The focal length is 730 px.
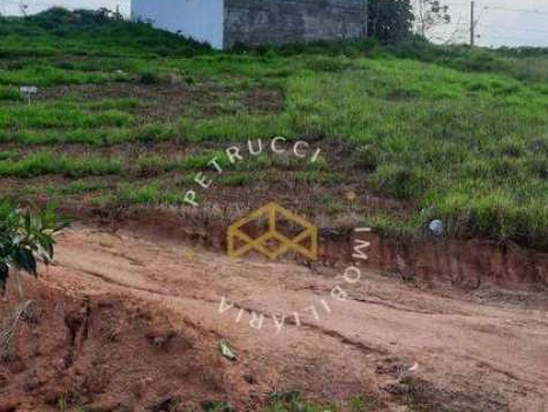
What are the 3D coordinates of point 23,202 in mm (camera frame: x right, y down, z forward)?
(-2472, -34, 7115)

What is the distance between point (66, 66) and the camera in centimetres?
1388

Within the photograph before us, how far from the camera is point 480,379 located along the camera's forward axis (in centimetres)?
460

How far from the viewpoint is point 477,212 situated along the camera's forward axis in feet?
23.7

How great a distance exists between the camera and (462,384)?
4500 millimetres

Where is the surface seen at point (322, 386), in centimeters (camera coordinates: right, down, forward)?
(29, 107, 436)

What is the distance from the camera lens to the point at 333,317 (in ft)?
17.8

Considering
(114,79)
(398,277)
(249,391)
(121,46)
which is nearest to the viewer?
(249,391)

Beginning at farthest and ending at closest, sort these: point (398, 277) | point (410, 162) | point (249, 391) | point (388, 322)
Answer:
point (410, 162) > point (398, 277) > point (388, 322) > point (249, 391)

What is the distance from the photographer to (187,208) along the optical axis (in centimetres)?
722

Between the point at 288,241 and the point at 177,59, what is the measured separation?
915 cm

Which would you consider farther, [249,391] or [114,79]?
[114,79]

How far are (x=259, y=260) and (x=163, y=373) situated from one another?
2608mm

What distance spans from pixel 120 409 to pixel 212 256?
2.79 meters

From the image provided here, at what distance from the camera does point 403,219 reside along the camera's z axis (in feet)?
24.3

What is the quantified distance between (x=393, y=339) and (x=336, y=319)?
50cm

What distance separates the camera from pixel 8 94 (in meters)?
11.4

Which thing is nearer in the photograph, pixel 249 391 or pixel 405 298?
pixel 249 391

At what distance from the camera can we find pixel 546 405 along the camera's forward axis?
436 centimetres

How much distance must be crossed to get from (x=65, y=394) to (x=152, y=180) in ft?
13.3

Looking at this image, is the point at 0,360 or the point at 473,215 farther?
the point at 473,215

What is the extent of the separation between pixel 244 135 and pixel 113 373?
5.65 meters

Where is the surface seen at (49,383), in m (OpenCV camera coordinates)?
(-1.34, 1.06, 4.31)
